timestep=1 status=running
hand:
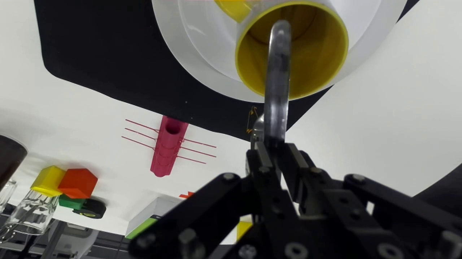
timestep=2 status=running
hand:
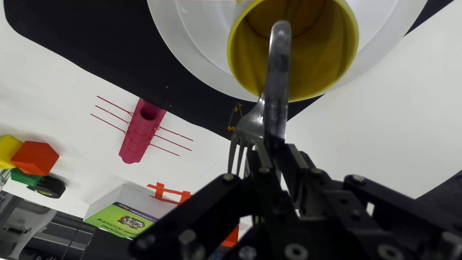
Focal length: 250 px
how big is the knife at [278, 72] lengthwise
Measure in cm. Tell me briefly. Probably 8.0 centimetres.
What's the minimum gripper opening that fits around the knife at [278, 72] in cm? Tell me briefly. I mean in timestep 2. Close to 1.5 centimetres.
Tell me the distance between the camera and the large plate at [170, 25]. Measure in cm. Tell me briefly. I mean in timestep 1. The depth is 26.3 centimetres.
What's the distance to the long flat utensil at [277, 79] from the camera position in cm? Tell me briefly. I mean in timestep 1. 15.8 centimetres, roughly.
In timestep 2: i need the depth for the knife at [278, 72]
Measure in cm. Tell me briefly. I'd say 15.6 centimetres.
